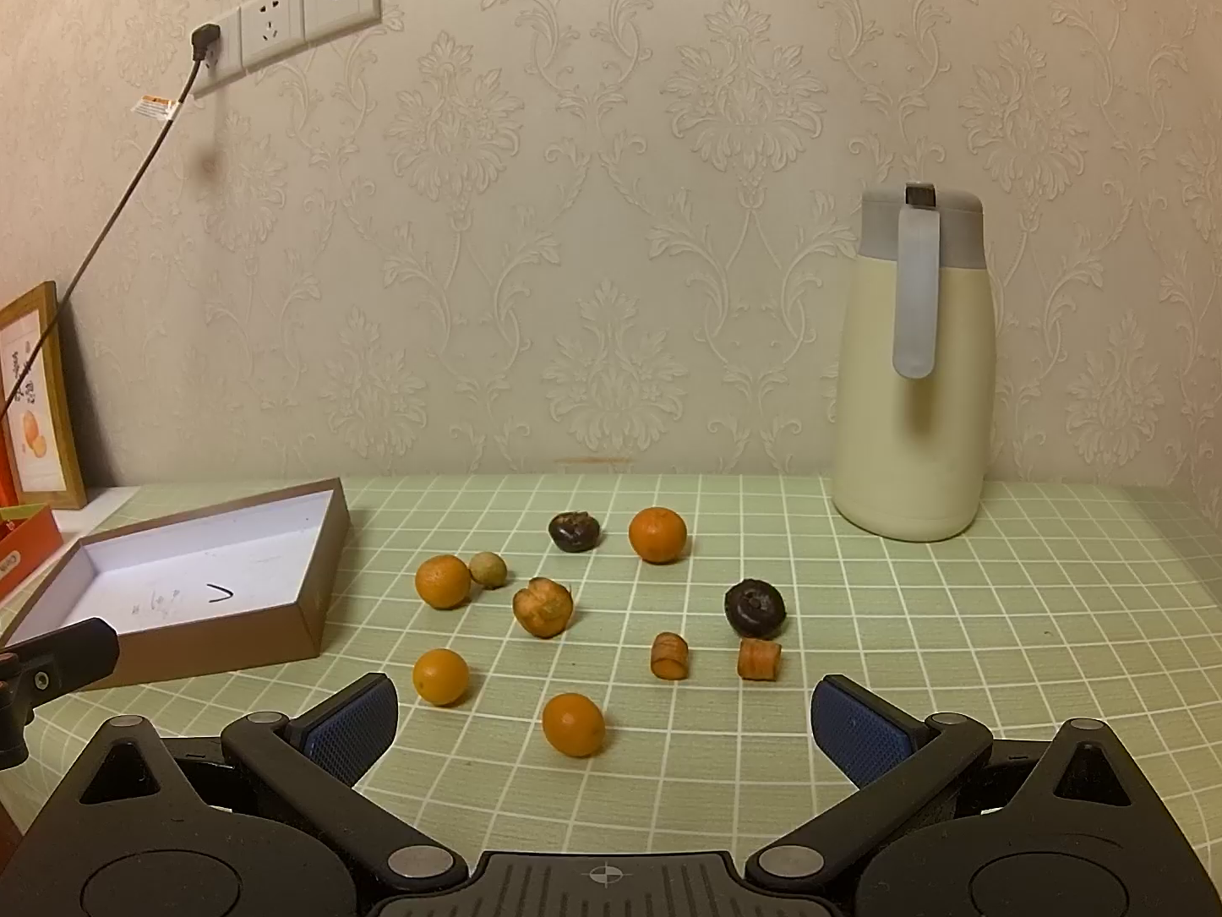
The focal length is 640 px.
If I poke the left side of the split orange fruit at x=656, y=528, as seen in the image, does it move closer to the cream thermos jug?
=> Yes
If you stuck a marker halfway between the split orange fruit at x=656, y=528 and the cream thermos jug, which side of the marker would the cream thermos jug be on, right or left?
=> Right
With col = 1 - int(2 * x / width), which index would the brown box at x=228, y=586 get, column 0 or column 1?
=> Column 1
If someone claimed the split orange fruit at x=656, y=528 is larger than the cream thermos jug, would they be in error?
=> Yes
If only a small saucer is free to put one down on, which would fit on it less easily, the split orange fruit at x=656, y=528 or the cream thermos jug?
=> The cream thermos jug
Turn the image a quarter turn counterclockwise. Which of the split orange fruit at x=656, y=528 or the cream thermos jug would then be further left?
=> The cream thermos jug
